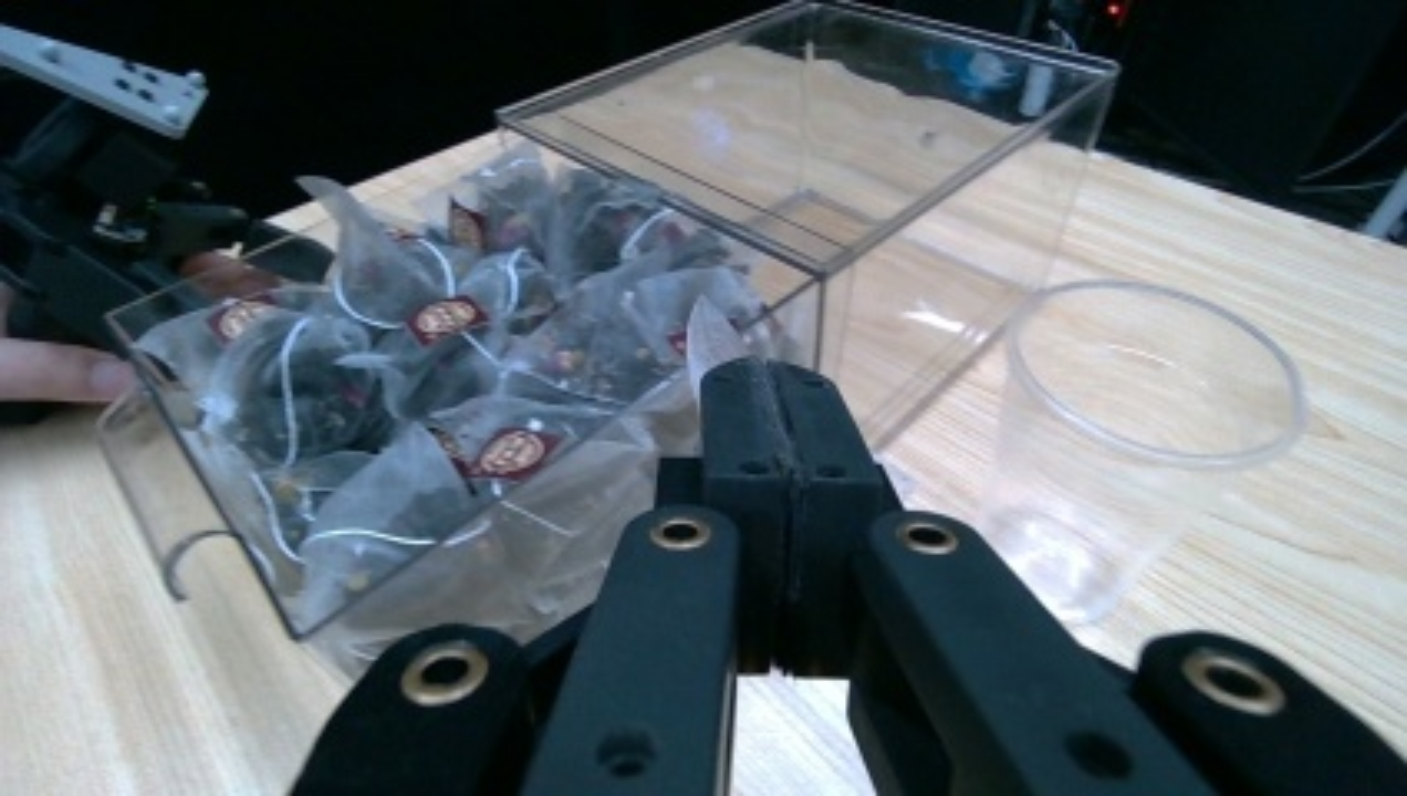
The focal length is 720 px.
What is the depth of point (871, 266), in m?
0.207
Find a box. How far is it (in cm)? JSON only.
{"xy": [851, 137], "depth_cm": 38.5}
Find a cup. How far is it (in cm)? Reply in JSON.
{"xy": [1156, 393], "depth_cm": 21.7}
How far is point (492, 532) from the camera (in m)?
0.163
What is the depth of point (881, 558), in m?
0.071
